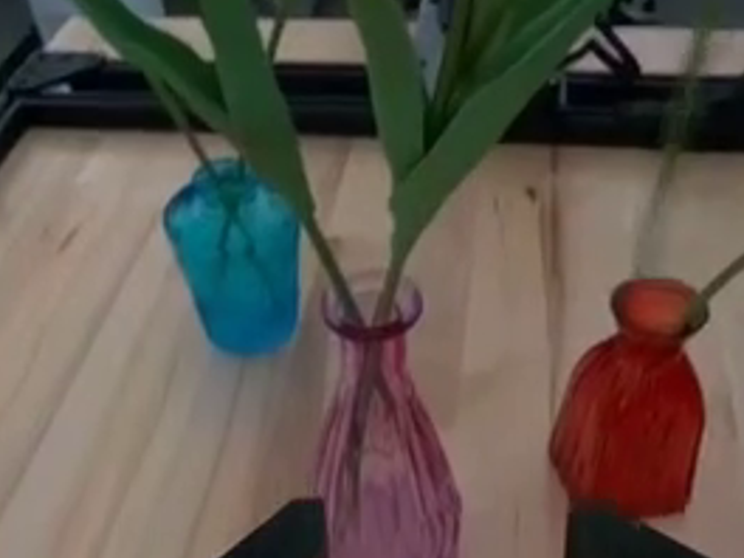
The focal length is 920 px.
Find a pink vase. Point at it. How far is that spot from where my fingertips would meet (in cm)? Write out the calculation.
Where the fingertips would meet: pixel (459, 548), depth ≈ 11.0 cm
Pink vase: pixel (384, 480), depth ≈ 36.6 cm
Ahead = object depth - fingertip depth = 36.6 - 11.0 = 25.6 cm
Right of the fingertips ≈ -0.6 cm
Down from the fingertips ≈ 1.7 cm
Distance = √(ahead² + right² + down²) = √(25.6² + (-0.6)² + 1.7²) = 25.7 cm
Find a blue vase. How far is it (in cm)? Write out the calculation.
Pixel: (229, 215)
Edge pixels: (209, 170), (278, 346)
Size in the image = √((278 - 209)² + (346 - 170)²) = 189 px
Physical size ≈ 10.1 cm
Distance = focal length · physical size / size in the image = 920 · 10.1 / 189 = 49.2 cm
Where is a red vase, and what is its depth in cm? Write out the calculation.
Pixel: (629, 426)
Edge pixels: (570, 380), (702, 409)
Size in the image = √((702 - 570)² + (409 - 380)²) = 135 px
Physical size ≈ 5.6 cm
Distance = focal length · physical size / size in the image = 920 · 5.6 / 135 = 38.2 cm
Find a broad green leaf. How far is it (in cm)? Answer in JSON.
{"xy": [497, 100], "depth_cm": 22.0}
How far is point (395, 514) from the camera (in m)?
0.38
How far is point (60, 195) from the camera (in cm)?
61.9
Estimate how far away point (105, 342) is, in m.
0.52
